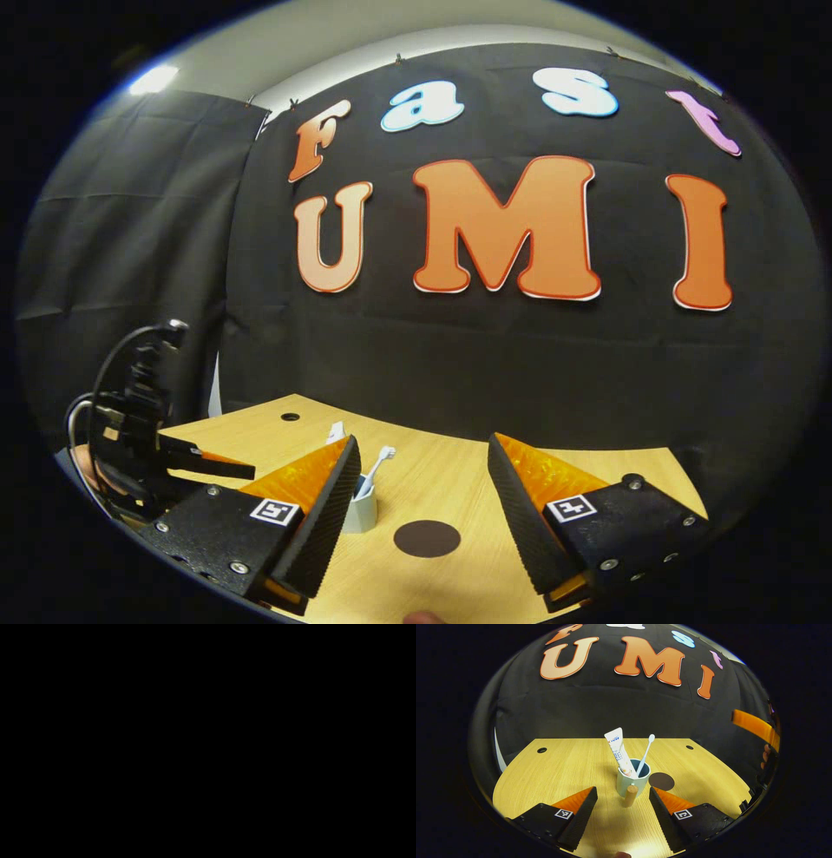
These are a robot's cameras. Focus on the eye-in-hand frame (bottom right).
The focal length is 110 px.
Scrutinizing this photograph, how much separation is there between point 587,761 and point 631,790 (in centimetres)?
28.6

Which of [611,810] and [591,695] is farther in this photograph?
[591,695]

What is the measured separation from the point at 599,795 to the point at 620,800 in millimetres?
65

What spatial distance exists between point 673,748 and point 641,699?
36.1cm

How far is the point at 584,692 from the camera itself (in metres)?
0.431

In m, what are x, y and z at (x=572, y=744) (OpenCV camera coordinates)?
(-0.275, 0.008, 0.518)

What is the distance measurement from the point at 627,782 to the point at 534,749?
21.78 inches

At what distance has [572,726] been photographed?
52.6cm

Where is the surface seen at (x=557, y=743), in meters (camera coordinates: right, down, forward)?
(-0.377, 0.000, 0.511)

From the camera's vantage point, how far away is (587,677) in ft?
1.258

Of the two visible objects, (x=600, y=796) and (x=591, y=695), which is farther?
(x=591, y=695)

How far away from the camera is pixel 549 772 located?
1.024ft

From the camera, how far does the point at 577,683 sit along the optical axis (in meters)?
0.392

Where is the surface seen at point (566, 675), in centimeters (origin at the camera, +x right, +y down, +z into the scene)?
(-28.4, -38.5, 34.4)

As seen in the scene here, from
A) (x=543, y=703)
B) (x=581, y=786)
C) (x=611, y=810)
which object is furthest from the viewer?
(x=543, y=703)

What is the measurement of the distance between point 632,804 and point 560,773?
0.917 feet

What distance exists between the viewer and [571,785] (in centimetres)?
28.1

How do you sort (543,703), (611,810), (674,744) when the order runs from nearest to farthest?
(611,810), (543,703), (674,744)

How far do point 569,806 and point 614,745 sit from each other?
160mm

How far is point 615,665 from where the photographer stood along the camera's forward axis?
0.364 meters

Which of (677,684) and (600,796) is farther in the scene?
(677,684)

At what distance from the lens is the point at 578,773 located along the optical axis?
338 millimetres

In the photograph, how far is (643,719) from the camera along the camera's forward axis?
0.579 m
